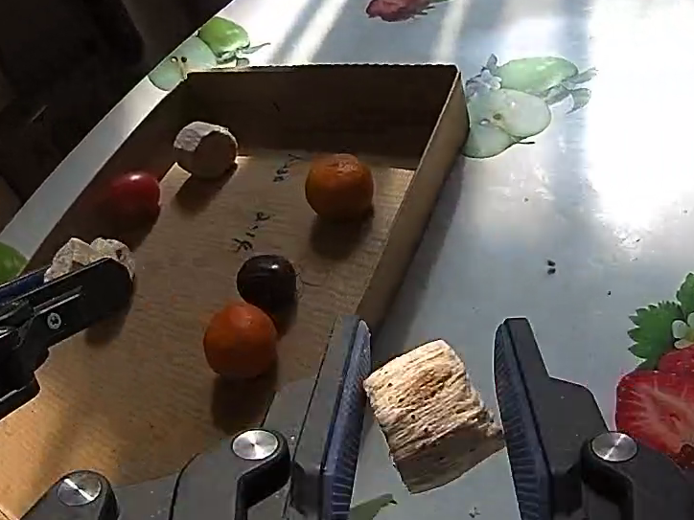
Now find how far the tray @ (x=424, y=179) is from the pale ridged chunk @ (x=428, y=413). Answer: Looks like 16.1 cm.
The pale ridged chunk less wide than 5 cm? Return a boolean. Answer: true
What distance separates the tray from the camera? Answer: 25.6 cm or so.
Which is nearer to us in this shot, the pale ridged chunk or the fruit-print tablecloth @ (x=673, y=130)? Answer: I'd say the pale ridged chunk.
